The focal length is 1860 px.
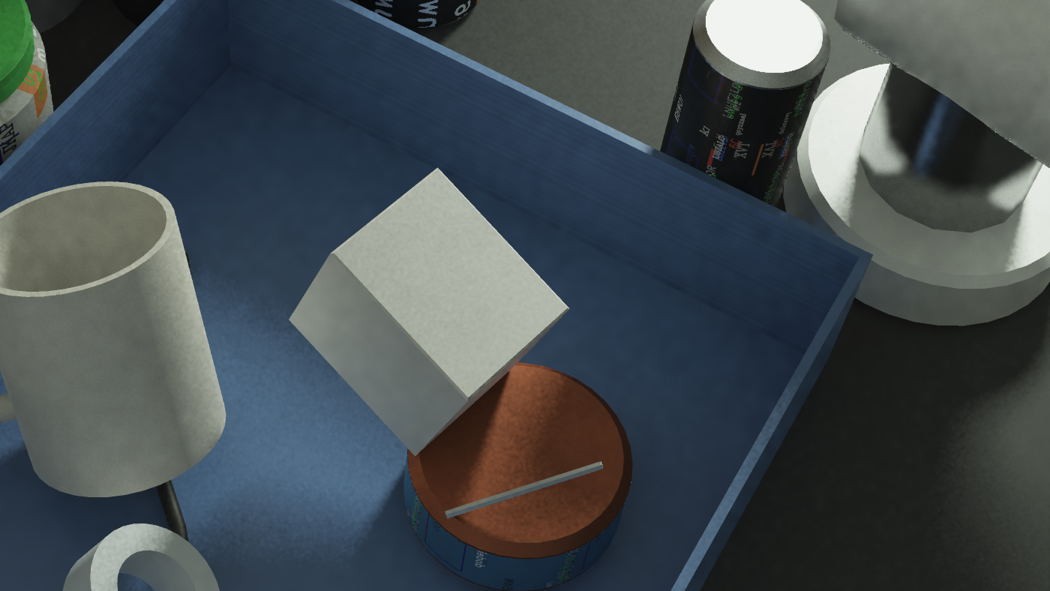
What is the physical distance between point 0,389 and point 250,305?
4.10 inches

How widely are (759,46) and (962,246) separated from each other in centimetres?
14.6

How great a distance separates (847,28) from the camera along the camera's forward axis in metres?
0.736

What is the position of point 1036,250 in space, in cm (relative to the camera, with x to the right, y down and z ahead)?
(21.6, -1.9, 78.4)

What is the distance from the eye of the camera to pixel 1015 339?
2.624ft

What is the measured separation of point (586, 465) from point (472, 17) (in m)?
0.270

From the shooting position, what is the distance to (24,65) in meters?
0.696

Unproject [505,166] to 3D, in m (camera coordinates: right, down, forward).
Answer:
(-0.008, -0.055, 0.790)

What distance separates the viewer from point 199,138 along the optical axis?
81.2cm

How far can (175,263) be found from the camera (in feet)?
2.124

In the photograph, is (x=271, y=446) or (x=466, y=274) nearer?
(x=466, y=274)

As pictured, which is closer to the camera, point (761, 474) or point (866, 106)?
point (761, 474)

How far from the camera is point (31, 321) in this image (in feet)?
2.053

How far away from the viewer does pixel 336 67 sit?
2.624 ft

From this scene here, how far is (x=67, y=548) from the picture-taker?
0.691m

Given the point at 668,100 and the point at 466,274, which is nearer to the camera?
the point at 466,274

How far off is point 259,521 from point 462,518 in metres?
0.083
